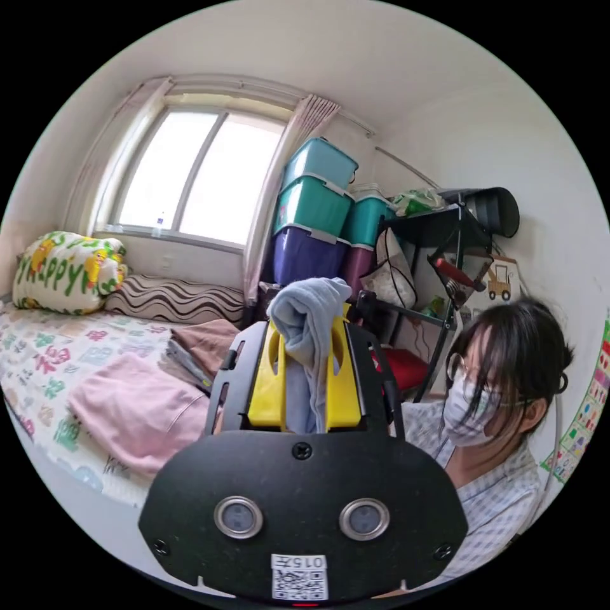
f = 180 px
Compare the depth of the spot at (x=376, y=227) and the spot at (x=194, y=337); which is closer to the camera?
The spot at (x=194, y=337)

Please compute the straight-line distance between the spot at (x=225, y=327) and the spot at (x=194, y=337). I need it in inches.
7.5 inches

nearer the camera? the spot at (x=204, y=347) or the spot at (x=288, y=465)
The spot at (x=288, y=465)

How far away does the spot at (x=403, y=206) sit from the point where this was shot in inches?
30.1 inches

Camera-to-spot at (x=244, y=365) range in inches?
3.2 inches

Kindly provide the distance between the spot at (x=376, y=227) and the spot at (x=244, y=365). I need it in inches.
46.1 inches

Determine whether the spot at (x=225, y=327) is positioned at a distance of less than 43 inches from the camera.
Yes

